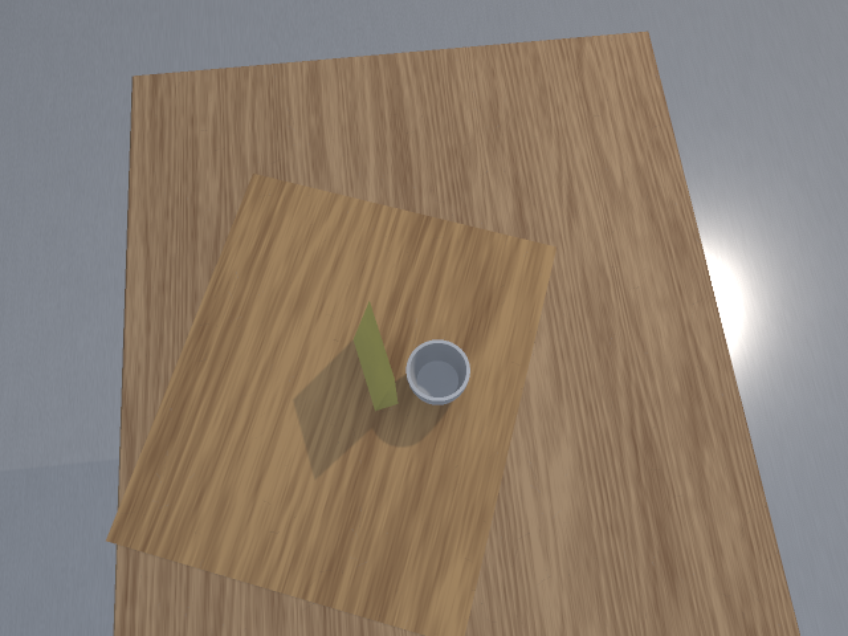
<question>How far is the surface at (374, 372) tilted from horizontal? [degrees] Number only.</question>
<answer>75</answer>
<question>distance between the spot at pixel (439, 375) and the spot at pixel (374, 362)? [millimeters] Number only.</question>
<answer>67</answer>
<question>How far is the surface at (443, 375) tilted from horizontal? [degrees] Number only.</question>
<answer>0</answer>
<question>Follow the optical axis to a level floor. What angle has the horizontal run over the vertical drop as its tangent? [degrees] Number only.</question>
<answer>20</answer>
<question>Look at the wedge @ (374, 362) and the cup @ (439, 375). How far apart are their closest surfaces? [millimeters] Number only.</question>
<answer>12</answer>
